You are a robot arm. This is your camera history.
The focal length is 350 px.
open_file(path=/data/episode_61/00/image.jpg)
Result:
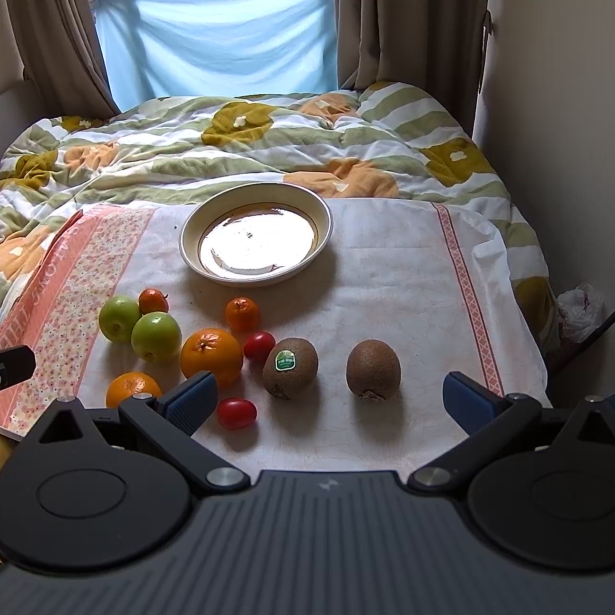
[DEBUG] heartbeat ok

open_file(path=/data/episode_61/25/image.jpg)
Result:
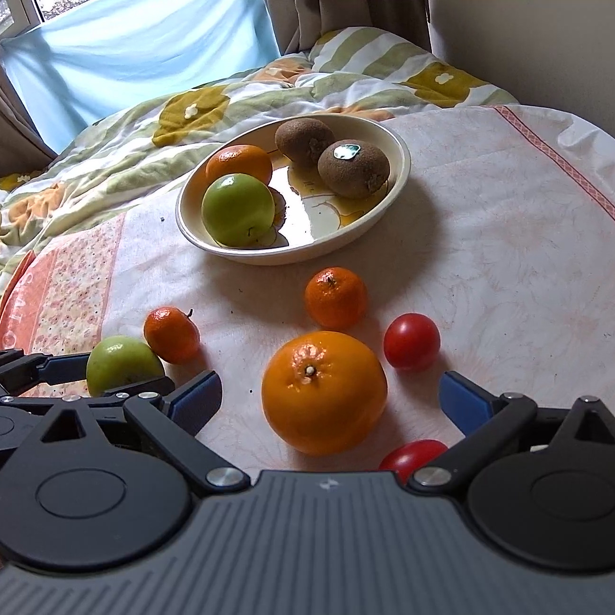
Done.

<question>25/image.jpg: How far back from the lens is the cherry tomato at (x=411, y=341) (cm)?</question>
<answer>about 17.9 centimeters</answer>
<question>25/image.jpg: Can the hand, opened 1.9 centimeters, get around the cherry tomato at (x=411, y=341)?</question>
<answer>no</answer>
